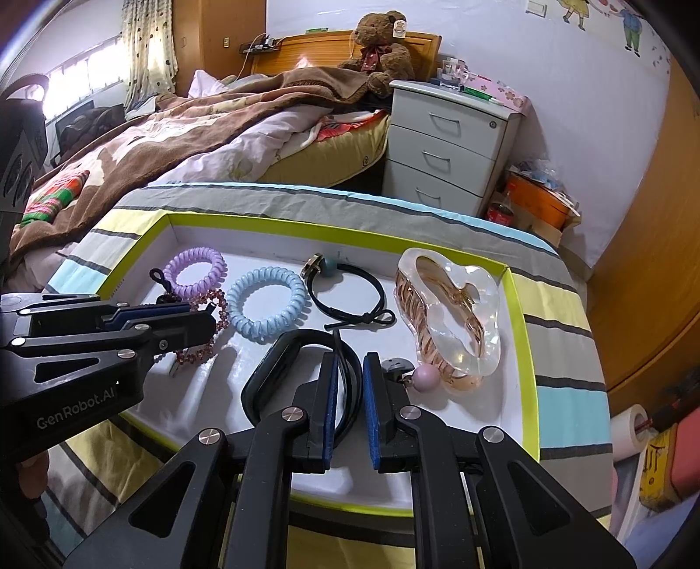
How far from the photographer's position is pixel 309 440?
7.0cm

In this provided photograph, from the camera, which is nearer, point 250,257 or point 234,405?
point 234,405

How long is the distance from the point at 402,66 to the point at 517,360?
1.099m

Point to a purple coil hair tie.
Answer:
(197,272)

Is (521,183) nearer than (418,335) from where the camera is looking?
No

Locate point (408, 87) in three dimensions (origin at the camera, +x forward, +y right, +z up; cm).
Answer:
(65.3, 19.1, 65.4)

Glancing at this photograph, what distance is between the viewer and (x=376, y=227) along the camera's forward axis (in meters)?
0.231

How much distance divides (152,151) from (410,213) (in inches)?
26.42

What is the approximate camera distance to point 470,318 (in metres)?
0.137

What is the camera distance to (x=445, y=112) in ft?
2.130

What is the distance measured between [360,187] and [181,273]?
101.9cm

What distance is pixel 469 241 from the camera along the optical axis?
0.747 ft

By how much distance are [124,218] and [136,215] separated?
2.3cm

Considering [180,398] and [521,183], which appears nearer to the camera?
[180,398]

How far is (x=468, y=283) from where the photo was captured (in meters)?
0.143

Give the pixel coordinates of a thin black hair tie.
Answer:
(352, 318)

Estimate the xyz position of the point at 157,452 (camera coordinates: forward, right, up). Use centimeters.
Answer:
(10.2, -10.5, -8.8)

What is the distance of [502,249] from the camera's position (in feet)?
0.737

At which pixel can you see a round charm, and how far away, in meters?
[345,288], 0.181 meters

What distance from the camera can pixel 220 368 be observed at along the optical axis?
0.138m

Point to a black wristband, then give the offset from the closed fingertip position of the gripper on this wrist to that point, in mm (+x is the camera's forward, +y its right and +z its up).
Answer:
(271, 372), offset (-5, -38, -2)

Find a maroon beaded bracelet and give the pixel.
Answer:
(200, 353)

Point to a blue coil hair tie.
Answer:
[267,301]
